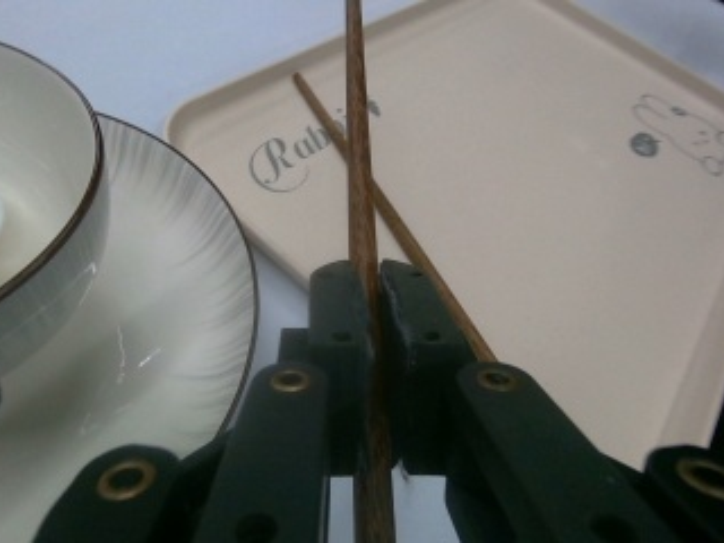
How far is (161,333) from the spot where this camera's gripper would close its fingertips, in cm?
9.1

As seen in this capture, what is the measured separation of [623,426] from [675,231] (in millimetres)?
143

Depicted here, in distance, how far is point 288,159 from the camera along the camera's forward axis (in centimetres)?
24.5

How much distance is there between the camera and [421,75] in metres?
0.32

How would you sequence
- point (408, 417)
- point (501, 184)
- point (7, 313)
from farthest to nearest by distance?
point (501, 184) → point (7, 313) → point (408, 417)

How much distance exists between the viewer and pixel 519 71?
0.36 metres

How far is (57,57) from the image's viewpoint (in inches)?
9.64

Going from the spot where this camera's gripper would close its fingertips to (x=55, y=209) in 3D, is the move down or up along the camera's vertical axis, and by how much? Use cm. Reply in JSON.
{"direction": "up", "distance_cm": 2.7}

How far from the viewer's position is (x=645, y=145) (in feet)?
1.13

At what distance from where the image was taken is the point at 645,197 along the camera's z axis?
1.019ft

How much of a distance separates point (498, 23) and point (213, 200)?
0.31 meters

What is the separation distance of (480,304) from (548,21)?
1.010 ft

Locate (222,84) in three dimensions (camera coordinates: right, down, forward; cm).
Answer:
(-7.2, -9.6, 24.7)

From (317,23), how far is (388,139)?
11.7 cm

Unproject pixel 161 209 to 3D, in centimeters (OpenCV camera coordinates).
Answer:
(-8.0, -2.5, 19.0)

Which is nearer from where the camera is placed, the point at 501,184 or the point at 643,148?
the point at 501,184

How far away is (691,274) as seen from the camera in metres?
0.28

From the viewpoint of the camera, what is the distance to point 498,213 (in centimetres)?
26.5

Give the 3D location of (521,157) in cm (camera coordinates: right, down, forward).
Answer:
(9.3, -6.7, 29.9)

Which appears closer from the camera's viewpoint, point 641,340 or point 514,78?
point 641,340

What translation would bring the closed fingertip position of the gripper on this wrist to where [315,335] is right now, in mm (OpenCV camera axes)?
(-7, 3, -36)

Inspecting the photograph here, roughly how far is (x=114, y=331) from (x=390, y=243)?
12.5 centimetres

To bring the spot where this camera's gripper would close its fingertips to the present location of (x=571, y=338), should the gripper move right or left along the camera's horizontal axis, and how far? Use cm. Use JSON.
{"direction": "right", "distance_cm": 9.5}

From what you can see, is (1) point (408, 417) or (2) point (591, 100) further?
(2) point (591, 100)

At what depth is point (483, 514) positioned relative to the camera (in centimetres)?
6.6

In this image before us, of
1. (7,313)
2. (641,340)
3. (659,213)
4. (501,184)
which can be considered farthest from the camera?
(659,213)

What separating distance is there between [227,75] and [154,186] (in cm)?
11.4
